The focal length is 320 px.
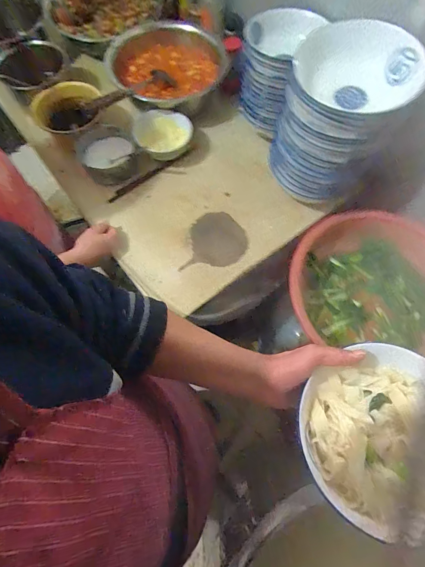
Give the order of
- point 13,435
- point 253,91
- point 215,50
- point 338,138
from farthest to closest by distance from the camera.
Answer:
point 215,50, point 253,91, point 338,138, point 13,435

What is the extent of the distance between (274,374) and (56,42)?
1.043 meters

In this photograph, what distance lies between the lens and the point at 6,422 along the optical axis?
0.177 metres

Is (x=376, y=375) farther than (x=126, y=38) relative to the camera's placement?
No

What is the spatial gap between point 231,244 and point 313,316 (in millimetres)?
284

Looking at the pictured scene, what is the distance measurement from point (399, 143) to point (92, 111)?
0.664 m

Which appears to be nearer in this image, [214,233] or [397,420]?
[397,420]

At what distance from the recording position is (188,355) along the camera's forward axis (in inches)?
15.34

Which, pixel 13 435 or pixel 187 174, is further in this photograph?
pixel 187 174

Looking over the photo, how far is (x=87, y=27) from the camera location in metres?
0.856

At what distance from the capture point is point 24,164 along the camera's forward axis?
0.888 metres

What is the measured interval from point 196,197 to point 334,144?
0.332 metres

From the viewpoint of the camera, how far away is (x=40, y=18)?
0.828 meters

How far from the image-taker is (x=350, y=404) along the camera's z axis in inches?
15.94

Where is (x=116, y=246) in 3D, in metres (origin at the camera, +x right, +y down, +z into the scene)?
(-0.206, -0.079, 0.696)

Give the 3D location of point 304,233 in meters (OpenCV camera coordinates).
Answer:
(0.211, -0.114, 0.738)

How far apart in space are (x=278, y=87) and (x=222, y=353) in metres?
0.593

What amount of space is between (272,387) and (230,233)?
425mm

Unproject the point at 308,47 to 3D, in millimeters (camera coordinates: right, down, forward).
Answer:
(177, -434, 595)

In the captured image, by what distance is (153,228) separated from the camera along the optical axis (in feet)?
2.478

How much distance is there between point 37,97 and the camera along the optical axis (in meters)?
0.806

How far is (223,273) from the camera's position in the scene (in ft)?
2.312

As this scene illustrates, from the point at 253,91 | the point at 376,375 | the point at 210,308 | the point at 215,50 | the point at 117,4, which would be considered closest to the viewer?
the point at 376,375
